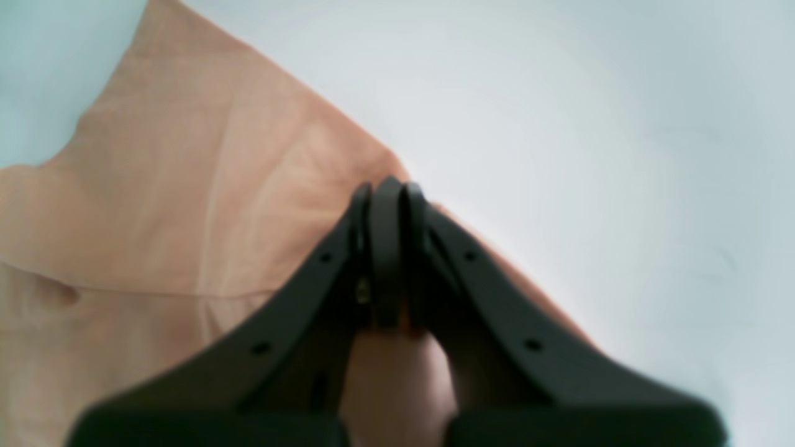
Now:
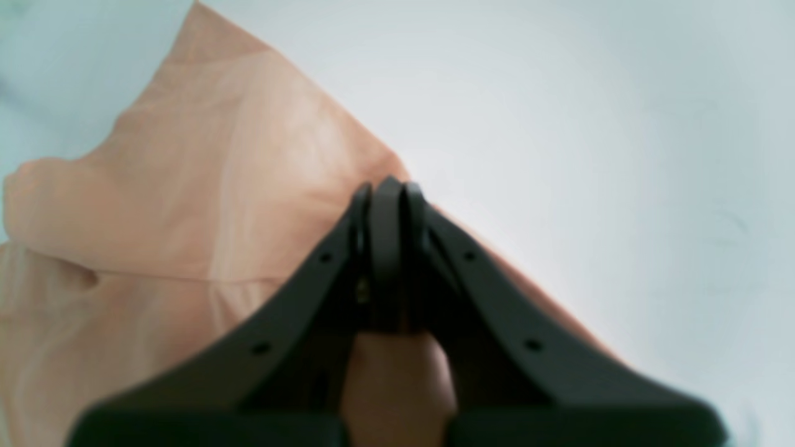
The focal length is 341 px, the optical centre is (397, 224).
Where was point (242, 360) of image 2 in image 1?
on the gripper
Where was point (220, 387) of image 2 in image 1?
on the gripper
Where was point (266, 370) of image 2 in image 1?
on the gripper
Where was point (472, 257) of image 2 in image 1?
on the gripper
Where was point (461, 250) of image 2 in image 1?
on the gripper
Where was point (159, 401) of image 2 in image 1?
on the gripper
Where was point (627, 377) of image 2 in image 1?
on the gripper
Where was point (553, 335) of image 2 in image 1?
on the gripper
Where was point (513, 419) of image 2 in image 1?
on the gripper
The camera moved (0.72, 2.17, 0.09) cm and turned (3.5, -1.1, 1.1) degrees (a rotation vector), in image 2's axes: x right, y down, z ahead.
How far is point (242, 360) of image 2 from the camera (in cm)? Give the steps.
Same point in image 1: it moves with the camera, so can't triangulate
Depth by eye ~ 5.5 cm
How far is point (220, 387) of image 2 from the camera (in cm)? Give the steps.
Same point in image 1: it moves with the camera, so can't triangulate
Depth by eye ~ 5.0 cm
